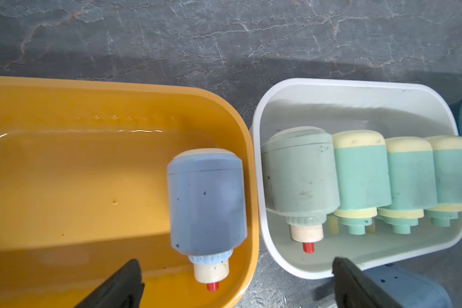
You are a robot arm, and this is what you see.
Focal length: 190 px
> From the wrist camera's view, toward which side should the white tub at pixel <345, 87> be moved to get in line with the gripper?
Left.
> Horizontally in the photo, is the path from the white tub at pixel <345, 87> to the yellow tub at pixel <45, 93> to the right or to the left?
Left.
> In terms of distance from the camera, is the white tub at pixel <345, 87> closer or farther than the yellow tub at pixel <45, 93>?
Farther.
